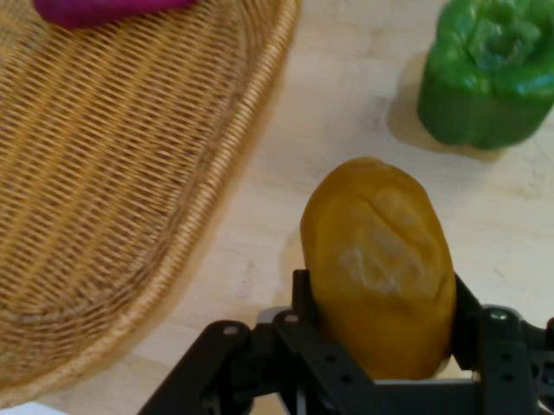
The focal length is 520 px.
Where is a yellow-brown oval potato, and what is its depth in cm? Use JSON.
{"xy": [379, 264], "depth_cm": 15.1}
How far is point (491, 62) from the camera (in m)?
0.253
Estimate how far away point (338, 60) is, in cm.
33.6
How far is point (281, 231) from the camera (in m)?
0.312
